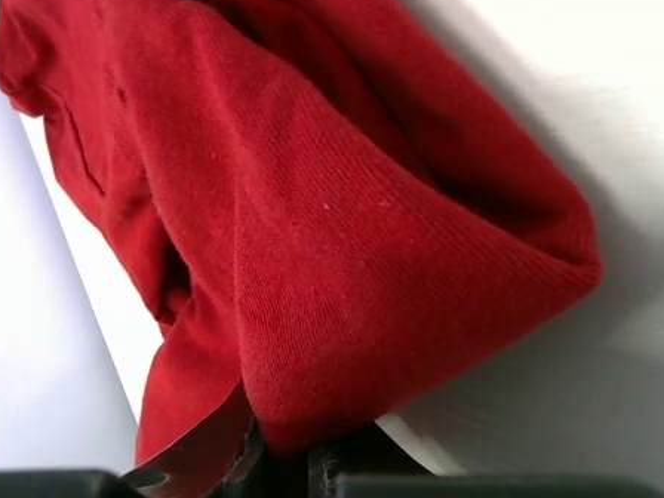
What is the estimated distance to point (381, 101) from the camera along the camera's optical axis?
0.360 ft

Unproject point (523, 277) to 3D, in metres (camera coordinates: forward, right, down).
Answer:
(0.085, 0.028, 0.004)

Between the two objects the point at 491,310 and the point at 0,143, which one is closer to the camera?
the point at 491,310

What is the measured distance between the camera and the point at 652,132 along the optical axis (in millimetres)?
70

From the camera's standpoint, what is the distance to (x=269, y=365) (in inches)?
3.96

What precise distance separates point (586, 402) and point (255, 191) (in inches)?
2.59

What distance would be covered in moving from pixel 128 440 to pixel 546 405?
737mm

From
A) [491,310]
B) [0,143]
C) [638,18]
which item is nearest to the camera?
[638,18]

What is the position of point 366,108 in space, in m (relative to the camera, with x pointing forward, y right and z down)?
(0.109, 0.006, -0.025)

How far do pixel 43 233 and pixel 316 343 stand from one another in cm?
65.6

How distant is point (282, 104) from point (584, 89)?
0.165 ft

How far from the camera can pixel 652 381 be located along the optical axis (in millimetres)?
81

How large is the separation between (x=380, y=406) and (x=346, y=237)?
0.097ft

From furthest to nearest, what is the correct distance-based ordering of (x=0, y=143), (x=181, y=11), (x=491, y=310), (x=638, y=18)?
(x=0, y=143) → (x=181, y=11) → (x=491, y=310) → (x=638, y=18)

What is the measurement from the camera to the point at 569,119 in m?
0.080

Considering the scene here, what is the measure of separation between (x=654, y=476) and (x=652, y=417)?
10 millimetres

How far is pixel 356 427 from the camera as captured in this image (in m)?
0.093

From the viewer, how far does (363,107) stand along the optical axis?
0.109m

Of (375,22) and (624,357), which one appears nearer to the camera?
(624,357)

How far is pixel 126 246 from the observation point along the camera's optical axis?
0.218 meters

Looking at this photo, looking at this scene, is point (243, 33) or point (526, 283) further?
point (243, 33)

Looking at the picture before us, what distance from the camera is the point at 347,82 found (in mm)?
110

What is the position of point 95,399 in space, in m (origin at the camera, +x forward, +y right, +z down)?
(0.710, -0.295, 0.188)
